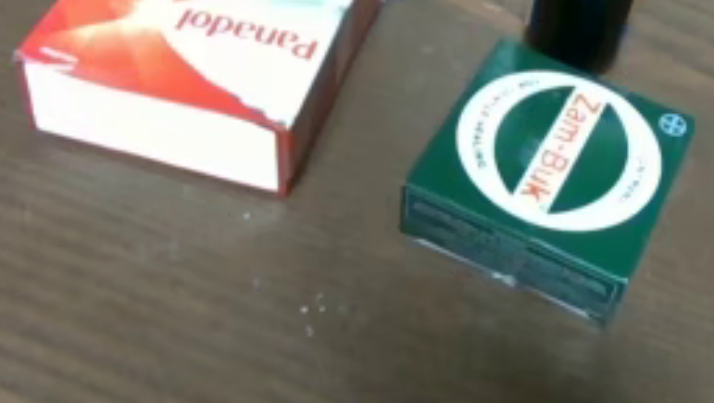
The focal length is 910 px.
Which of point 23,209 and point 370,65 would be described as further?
point 370,65

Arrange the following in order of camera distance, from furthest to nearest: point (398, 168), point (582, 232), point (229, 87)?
point (398, 168) > point (229, 87) > point (582, 232)

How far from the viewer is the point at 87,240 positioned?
248 mm

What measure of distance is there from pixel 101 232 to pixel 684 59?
19.1cm

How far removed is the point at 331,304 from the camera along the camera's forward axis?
0.24 m

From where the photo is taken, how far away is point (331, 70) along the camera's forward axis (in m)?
0.27

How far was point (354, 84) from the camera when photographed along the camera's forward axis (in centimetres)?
28.5

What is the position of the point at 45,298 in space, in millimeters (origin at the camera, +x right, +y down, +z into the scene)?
(-73, 24, 236)

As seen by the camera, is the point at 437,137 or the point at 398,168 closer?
the point at 437,137

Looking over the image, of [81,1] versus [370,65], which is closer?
[81,1]

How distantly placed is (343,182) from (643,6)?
0.13m

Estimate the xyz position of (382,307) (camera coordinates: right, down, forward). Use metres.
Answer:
(0.007, 0.027, 0.236)

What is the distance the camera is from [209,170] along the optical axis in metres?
0.26

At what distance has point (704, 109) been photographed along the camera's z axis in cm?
28.3

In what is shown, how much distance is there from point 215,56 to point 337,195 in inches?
1.88

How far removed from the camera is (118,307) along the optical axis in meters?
0.23

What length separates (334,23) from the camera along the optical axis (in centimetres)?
25.7

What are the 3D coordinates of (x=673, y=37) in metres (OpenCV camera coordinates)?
(0.110, -0.058, 0.304)

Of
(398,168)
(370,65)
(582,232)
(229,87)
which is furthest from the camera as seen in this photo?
(370,65)

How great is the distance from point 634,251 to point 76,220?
0.471 feet

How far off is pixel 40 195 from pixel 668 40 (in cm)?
20.2

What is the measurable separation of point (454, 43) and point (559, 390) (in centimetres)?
12.7

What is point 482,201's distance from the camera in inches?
9.00
